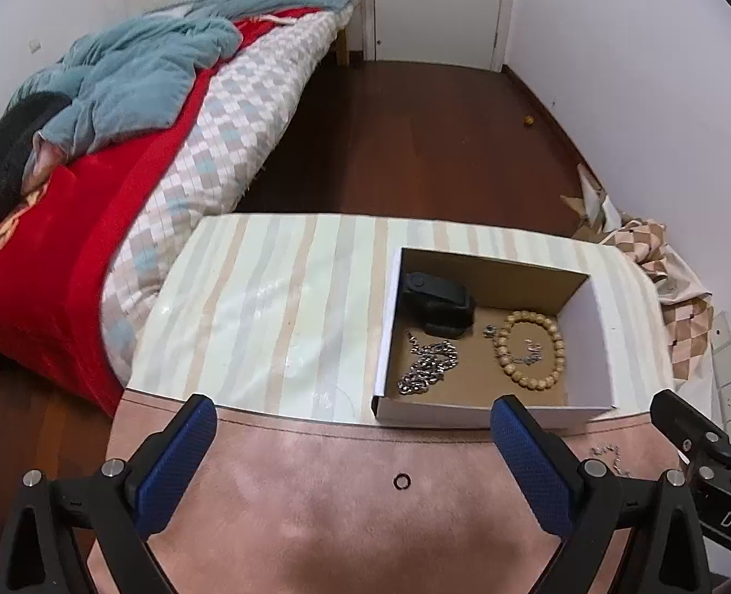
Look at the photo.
front-most of pixel (576, 408), pixel (636, 335): pixel (576, 408)
viewer distance to pixel (263, 226) (mm): 366
closest to lens, pixel (284, 72) or pixel (582, 110): pixel (284, 72)
pixel (143, 120) camera depth (mm): 411
viewer distance to pixel (569, 139) (mm): 1190
pixel (582, 110) ↔ pixel (143, 120) distance (mm): 1535
